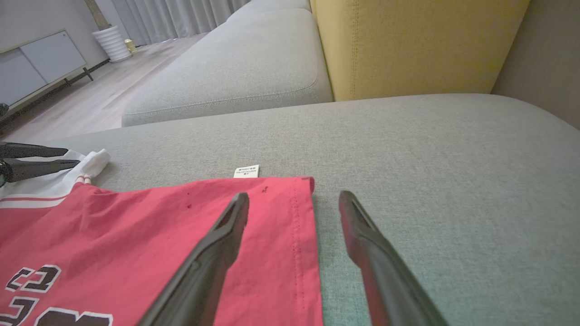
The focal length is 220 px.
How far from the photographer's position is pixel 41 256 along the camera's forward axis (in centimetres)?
19.9

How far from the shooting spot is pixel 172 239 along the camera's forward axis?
0.597ft

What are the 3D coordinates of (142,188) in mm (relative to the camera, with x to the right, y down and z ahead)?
(-166, 8, 247)

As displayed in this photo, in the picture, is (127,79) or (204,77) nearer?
(204,77)

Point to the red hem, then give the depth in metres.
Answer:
(301, 235), 0.164 metres

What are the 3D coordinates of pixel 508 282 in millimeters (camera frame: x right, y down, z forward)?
(142, 66, 138)

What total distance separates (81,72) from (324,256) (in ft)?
11.439

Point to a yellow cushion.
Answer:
(417, 45)

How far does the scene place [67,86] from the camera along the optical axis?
7.512 feet

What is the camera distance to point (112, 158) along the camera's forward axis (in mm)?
310

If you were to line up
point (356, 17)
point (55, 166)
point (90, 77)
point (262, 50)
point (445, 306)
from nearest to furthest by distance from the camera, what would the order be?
point (445, 306), point (55, 166), point (356, 17), point (262, 50), point (90, 77)

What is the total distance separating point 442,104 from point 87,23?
12.857 ft

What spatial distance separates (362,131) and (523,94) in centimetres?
35.9

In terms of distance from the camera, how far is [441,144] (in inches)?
9.38

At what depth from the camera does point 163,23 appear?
3114 millimetres

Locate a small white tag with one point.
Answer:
[246, 172]

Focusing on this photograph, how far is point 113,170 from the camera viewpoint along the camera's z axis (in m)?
0.285

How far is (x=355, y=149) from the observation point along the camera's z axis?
0.247 meters

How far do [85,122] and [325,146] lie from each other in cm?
189.1

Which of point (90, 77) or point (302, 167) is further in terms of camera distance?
point (90, 77)
